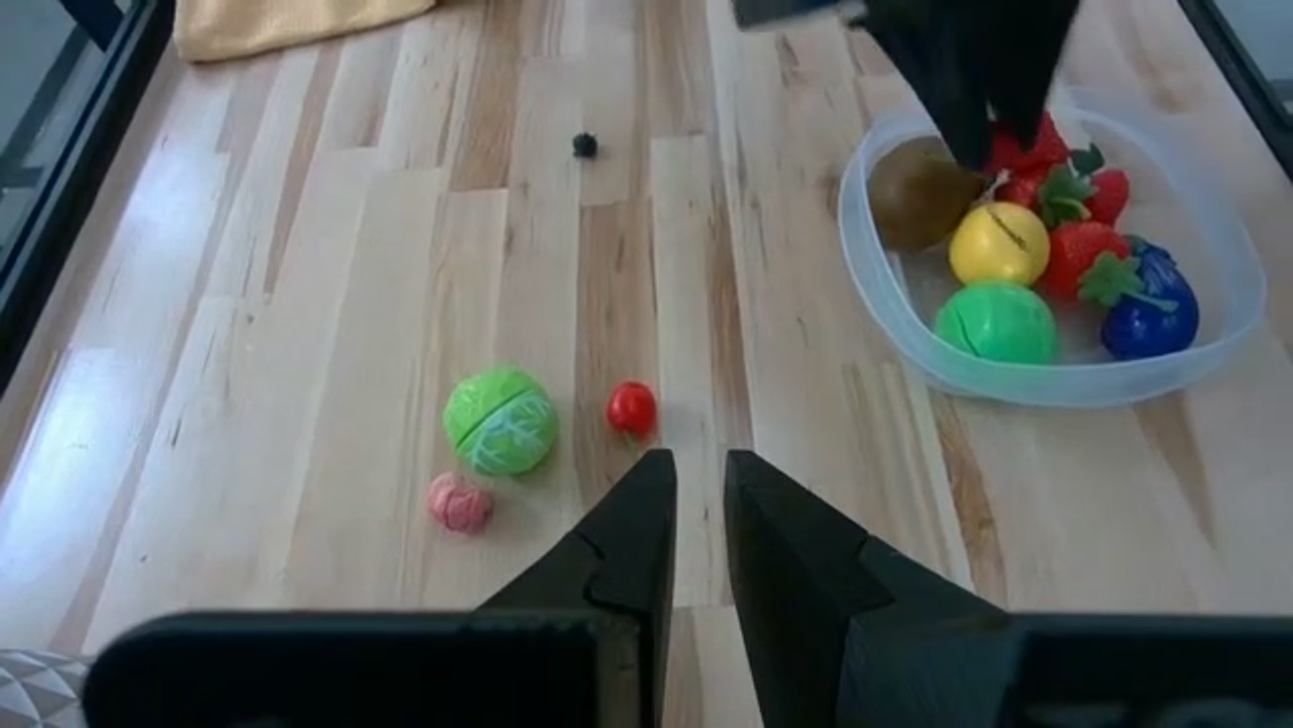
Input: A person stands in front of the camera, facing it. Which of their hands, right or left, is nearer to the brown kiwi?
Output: Left.
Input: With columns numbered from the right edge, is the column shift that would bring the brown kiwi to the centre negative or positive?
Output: Positive.
